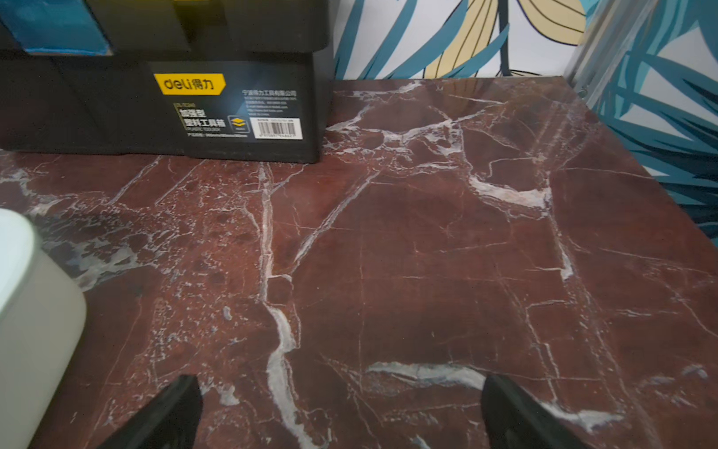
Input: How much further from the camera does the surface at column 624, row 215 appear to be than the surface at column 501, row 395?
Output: 16.0 cm
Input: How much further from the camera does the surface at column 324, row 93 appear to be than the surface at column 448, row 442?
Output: 11.4 cm
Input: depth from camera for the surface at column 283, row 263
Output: 21.4 cm
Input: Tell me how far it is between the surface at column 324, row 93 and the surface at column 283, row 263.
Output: 15.0 cm
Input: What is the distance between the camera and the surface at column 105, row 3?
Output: 16.9 cm
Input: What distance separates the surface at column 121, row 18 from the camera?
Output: 17.5 cm
